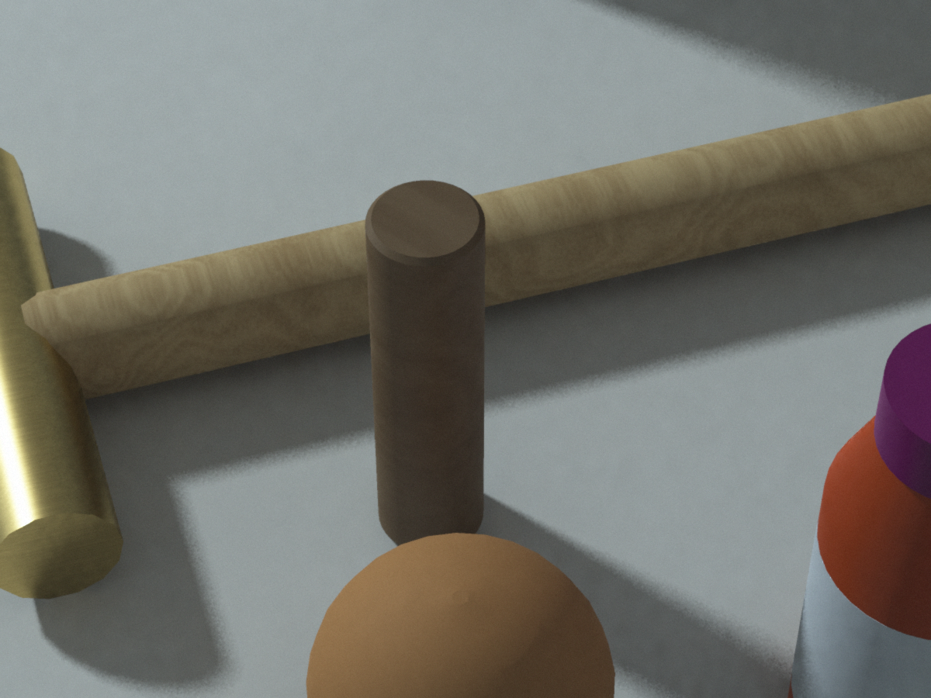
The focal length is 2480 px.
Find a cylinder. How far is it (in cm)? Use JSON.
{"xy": [427, 357], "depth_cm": 46.5}
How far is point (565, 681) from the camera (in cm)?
43.6
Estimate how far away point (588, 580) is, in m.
0.51
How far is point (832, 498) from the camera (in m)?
0.43
